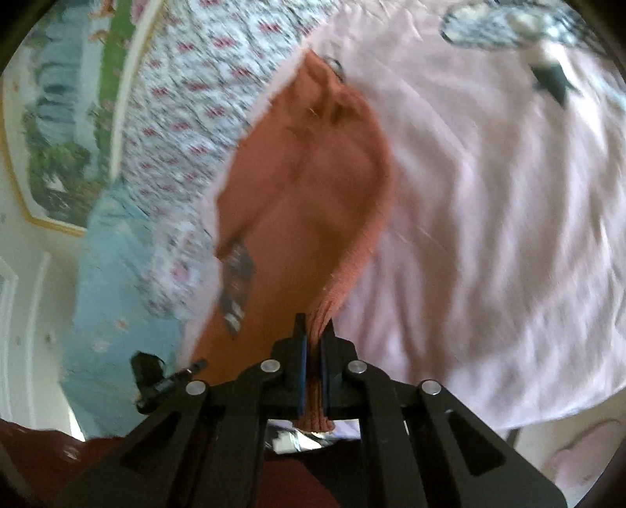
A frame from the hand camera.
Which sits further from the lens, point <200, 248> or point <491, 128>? point <200, 248>
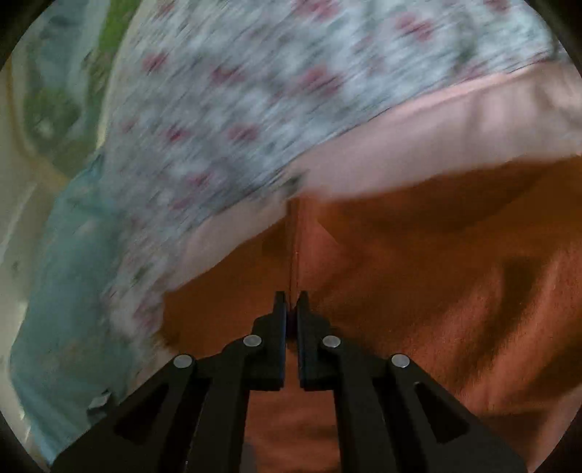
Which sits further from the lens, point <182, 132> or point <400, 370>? point <182, 132>
